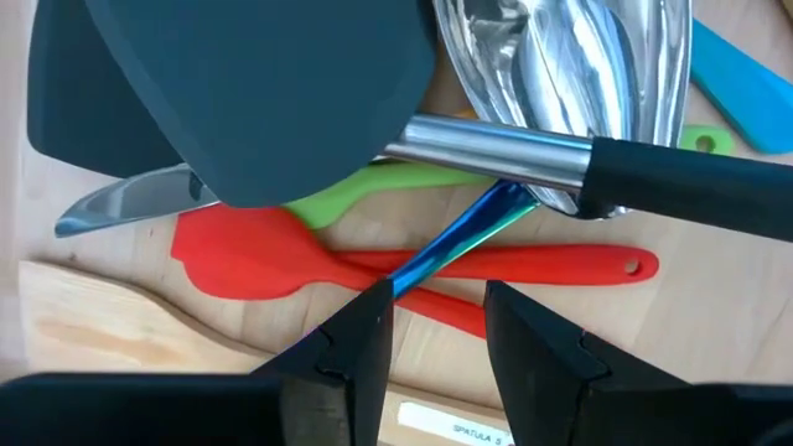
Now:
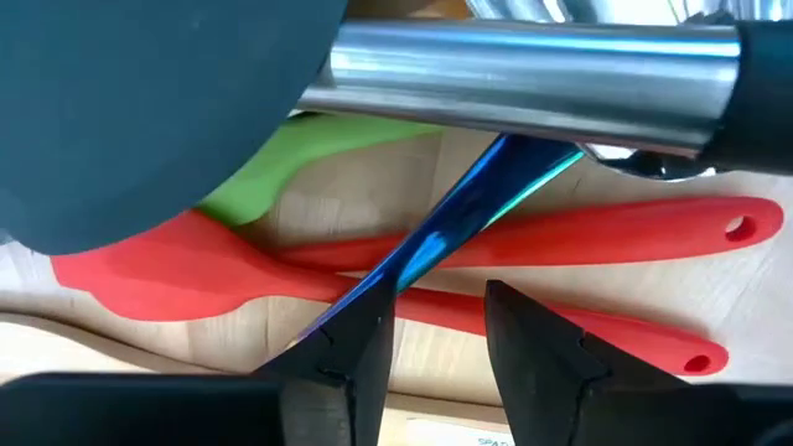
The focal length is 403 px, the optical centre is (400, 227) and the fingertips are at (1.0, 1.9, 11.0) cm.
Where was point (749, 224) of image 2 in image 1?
[640, 266]
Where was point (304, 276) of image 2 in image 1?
[347, 270]
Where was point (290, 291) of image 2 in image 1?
[334, 281]
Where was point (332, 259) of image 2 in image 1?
[368, 262]
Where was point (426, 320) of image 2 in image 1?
[429, 315]
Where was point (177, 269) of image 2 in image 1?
[260, 254]
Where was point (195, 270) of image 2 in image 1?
[272, 256]
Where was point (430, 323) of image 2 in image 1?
[432, 319]
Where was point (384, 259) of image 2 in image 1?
[403, 265]
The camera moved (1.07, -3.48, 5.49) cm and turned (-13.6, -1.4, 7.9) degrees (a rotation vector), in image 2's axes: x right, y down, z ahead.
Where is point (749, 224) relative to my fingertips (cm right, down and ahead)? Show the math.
Match in image 1: (640, 266)
Lens distortion: small
Without the rotation = (640, 266) rotated by (13.6, 1.4, -7.9) degrees = (654, 135)
Parallax in x = 654 - 749 = -95 px
Pixels from centre = 654 - 400 = 254 px
Depth = (focal length · move right - pixels from centre · move ahead) / parallax = (403 · 1.07 - 254 · 5.49) / (-95) = (431.21 - 1394.46) / (-95) = -963.25 / (-95) = 10.1 cm
Right of the camera ≈ 8.9 cm
Down from the camera ≈ -0.1 cm
From the fingertips = (right, down, depth) - fingertips = (8.9, -0.1, 10.1) - (1.0, 1.9, 11.0) = (7.9, -2.0, -0.9) cm
Is that point where the fingertips would close? no
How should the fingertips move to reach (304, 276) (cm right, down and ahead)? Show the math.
Match in image 1: (347, 270)
Lens distortion: small
Without the rotation = (347, 270) rotated by (13.6, 1.4, -7.9) degrees = (357, 180)
Parallax in y = 180 - 276 = -96 px
Pixels from centre = 180 - 227 = -47 px
Depth = (focal length · move down - pixels from centre · move ahead) / parallax = (403 · (-3.48) - (-47) · 5.49) / (-96) = (-1402.44 - (-258.03)) / (-96) = -1144.41 / (-96) = 11.9 cm
Right of the camera = (x - centre x) · depth / focal length = (304 - 400) · 11.9 / 403 = -2.8 cm
Down from the camera = (y - centre y) · depth / focal length = (276 - 227) · 11.9 / 403 = 1.4 cm
From the fingertips = (right, down, depth) - fingertips = (-2.8, 1.4, 11.9) - (1.0, 1.9, 11.0) = (-3.8, -0.5, 0.9) cm
Is that point where the fingertips would close? maybe
